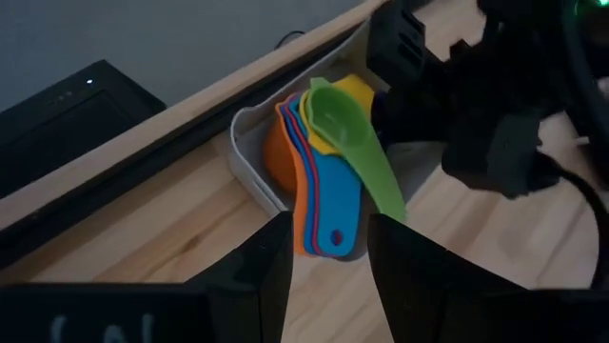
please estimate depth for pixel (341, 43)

35 cm

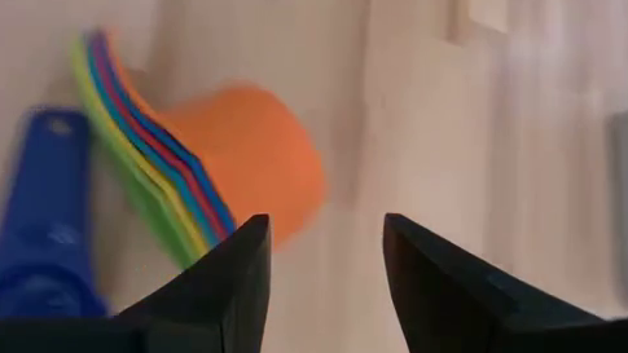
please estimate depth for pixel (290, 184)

18 cm

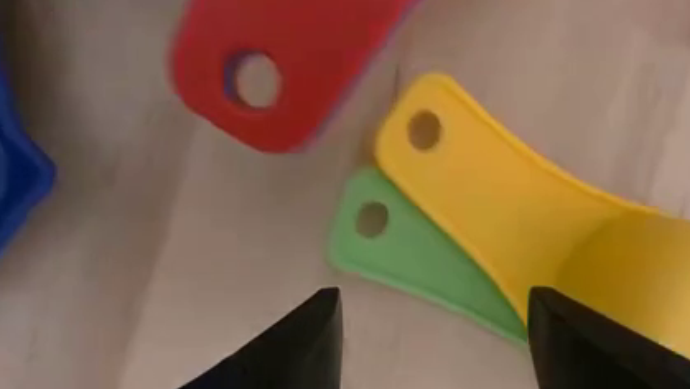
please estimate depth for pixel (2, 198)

13 cm

